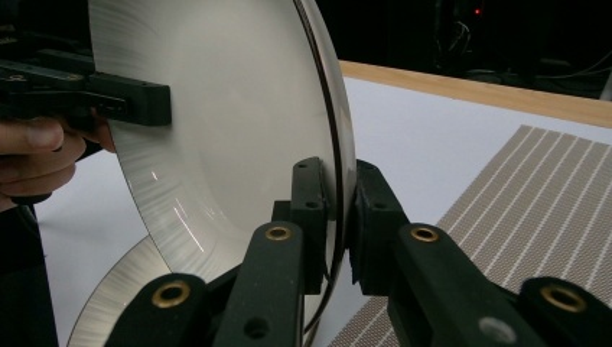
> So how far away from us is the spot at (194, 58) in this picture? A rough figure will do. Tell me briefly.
In camera coordinates, the spot at (194, 58) has a depth of 15 cm.
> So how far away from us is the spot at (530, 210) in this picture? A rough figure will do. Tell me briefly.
In camera coordinates, the spot at (530, 210) has a depth of 26 cm.
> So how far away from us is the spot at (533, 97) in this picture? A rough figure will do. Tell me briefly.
In camera coordinates, the spot at (533, 97) has a depth of 40 cm.
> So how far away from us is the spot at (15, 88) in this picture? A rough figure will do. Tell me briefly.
In camera coordinates, the spot at (15, 88) has a depth of 15 cm.
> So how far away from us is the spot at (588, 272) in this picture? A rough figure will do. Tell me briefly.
In camera coordinates, the spot at (588, 272) has a depth of 21 cm.
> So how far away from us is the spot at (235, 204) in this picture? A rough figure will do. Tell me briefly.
In camera coordinates, the spot at (235, 204) has a depth of 17 cm.
